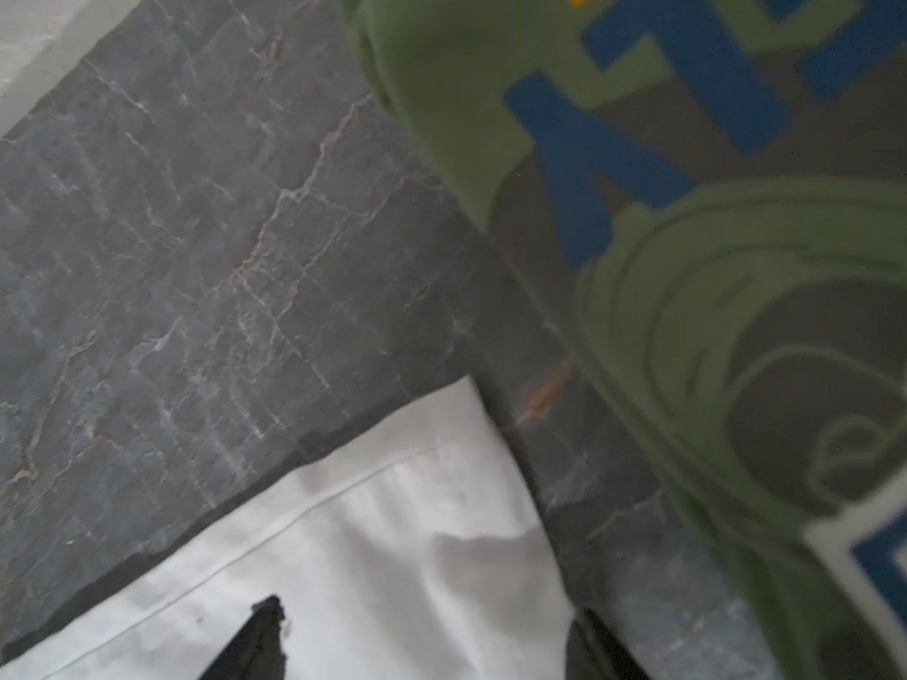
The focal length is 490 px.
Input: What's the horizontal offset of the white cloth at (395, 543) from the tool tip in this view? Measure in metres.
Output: Left 0.012 m.
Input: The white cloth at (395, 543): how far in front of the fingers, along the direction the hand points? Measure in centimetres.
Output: 3.1 cm.
